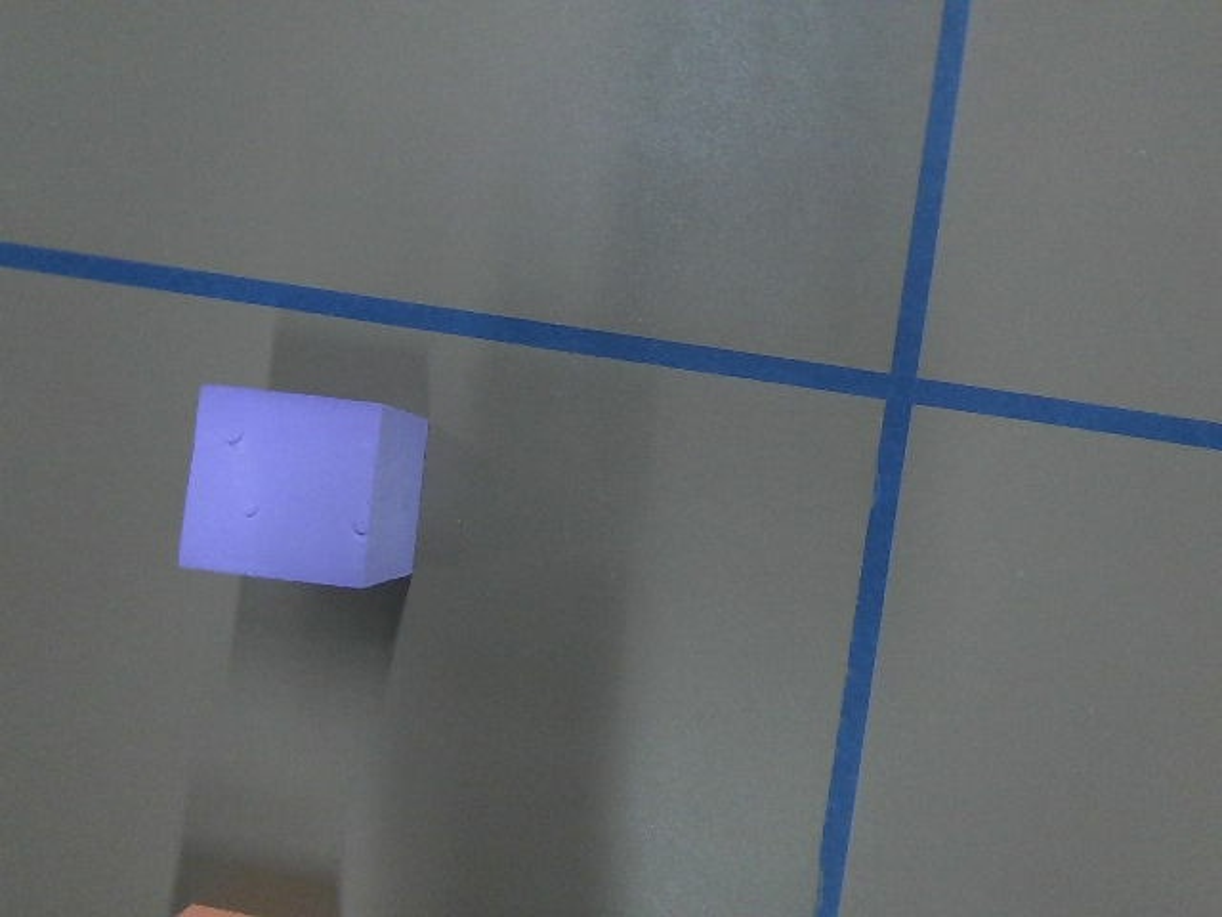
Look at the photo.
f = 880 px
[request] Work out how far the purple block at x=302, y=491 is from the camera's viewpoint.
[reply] 11.2 in.
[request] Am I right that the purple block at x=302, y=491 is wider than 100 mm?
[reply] Nope.
